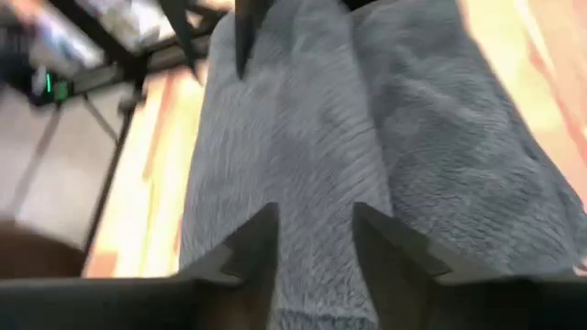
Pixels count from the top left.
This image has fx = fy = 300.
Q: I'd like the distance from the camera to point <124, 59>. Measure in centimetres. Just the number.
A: 46.4
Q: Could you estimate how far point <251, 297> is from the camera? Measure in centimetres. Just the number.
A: 6.1
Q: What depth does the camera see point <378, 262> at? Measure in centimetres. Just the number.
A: 8.3
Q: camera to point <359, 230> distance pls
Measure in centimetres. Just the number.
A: 9.8
